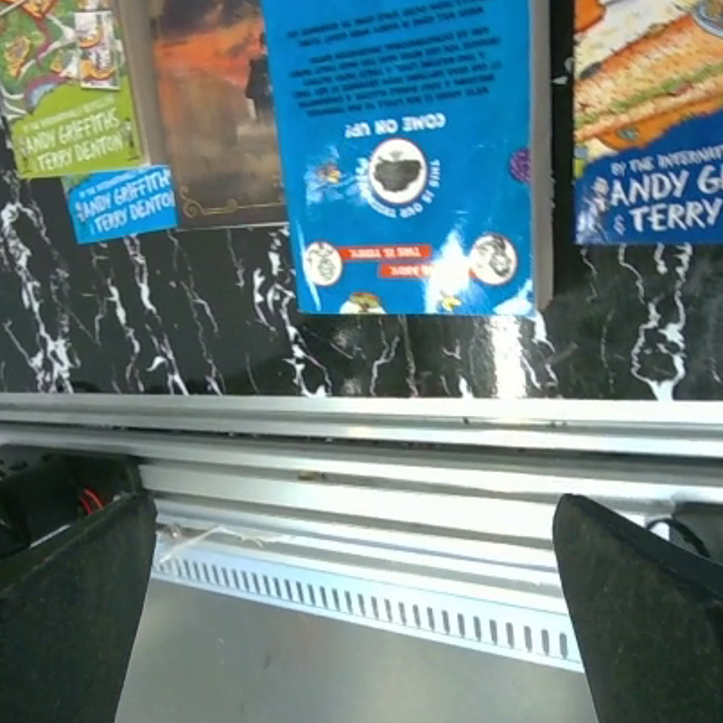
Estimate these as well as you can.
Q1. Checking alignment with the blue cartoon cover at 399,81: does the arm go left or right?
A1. right

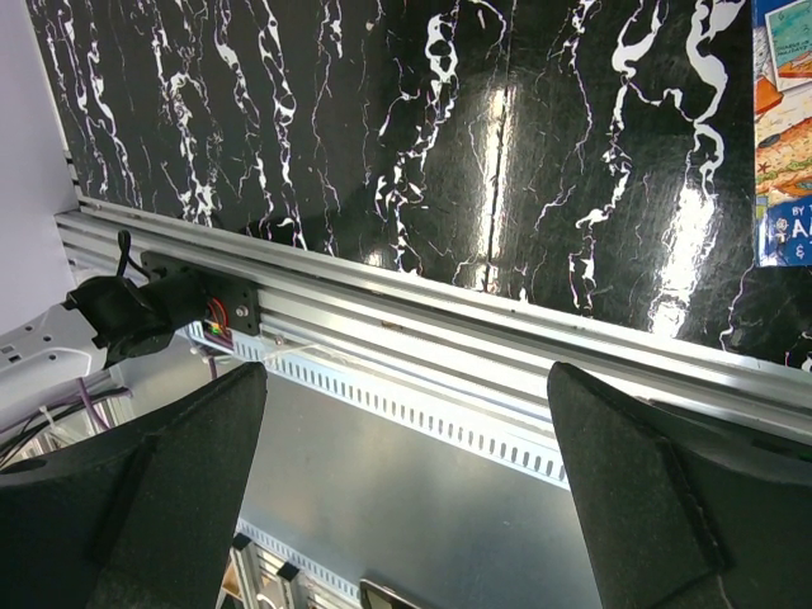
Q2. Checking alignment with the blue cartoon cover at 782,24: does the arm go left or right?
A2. right

